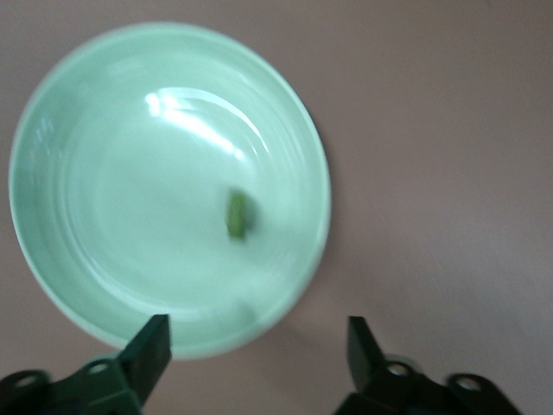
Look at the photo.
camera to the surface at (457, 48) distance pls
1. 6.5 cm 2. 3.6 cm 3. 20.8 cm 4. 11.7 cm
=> 3
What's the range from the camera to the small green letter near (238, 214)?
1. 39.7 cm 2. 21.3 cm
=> 2
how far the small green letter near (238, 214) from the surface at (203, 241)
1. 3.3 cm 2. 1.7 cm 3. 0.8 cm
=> 1
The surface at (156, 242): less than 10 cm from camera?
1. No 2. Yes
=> 1
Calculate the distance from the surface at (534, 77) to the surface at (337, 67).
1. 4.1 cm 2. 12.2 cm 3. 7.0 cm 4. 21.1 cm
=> 2
